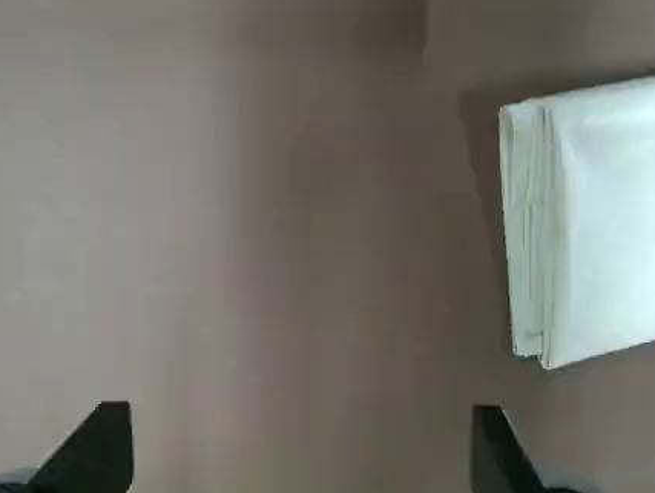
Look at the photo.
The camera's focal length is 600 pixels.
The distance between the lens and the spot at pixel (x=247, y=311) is 48.1 centimetres.
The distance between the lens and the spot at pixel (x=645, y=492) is 60.7 centimetres.
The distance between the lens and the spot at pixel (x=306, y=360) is 50.1 centimetres.
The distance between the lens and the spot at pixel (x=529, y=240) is 49.7 centimetres.
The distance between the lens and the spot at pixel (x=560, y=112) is 47.1 centimetres.
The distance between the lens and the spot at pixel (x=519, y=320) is 51.6 centimetres.
